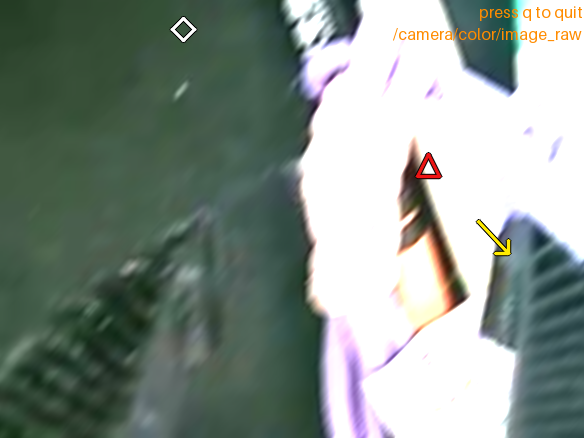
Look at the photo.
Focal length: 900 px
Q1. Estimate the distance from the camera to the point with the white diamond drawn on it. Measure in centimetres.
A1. 15.6

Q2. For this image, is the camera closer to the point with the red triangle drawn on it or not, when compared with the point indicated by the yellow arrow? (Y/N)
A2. N

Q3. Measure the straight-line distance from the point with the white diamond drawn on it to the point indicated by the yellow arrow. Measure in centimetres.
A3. 7.2

